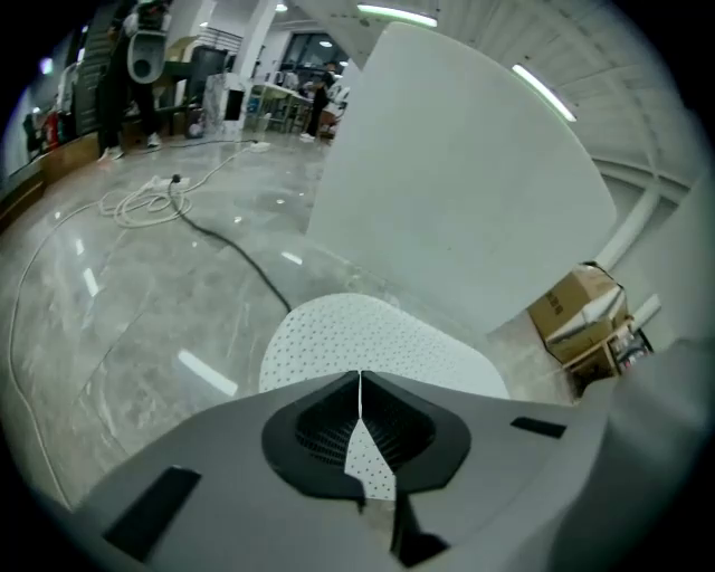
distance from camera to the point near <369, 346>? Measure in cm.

Approximately 33.7 centimetres.

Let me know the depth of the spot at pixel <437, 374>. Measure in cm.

Approximately 34.7 centimetres.

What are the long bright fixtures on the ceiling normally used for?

Lighting the room.

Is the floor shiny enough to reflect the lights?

Yes, the lights reflect off the floor.

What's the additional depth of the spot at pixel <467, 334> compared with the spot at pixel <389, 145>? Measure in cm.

Approximately 20.6 centimetres.

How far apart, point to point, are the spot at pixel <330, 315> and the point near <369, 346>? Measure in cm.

Approximately 10.4 centimetres.

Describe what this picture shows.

A fisheye view past a grey gripper shows a white dotted surface and a large white panel on a shiny floor, with cables, cardboard and people further back.

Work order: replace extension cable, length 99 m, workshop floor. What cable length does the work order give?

The work order gives a length of 99 m.

